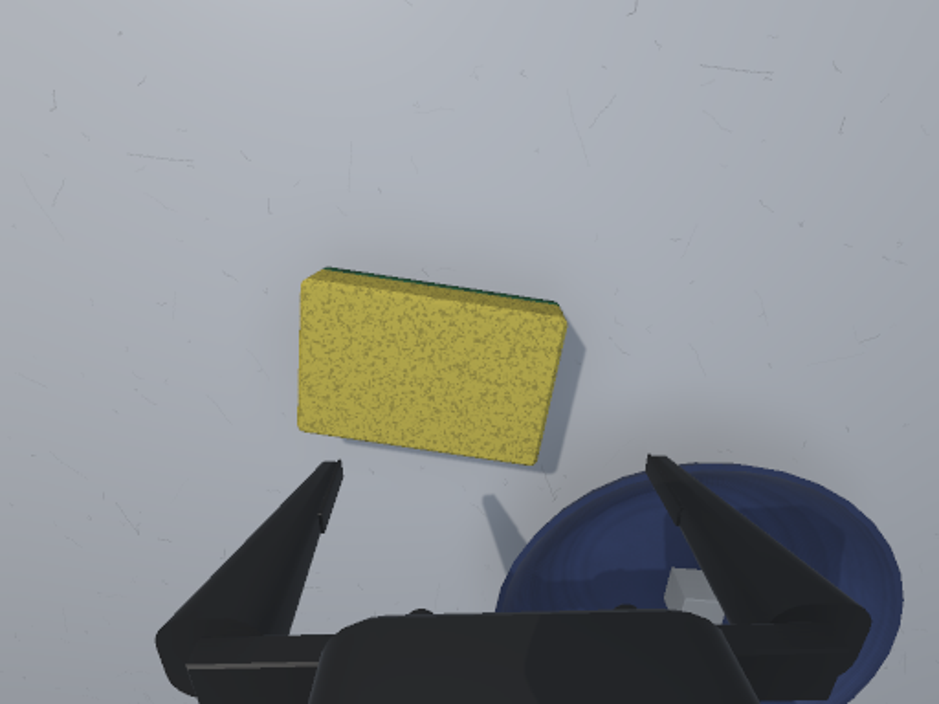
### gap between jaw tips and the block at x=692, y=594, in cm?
17 cm from the fingertips.

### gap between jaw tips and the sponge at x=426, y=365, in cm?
7 cm from the fingertips.

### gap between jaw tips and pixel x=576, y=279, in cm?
11 cm from the fingertips.

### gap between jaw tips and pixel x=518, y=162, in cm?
13 cm from the fingertips.

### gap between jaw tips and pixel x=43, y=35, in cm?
24 cm from the fingertips.

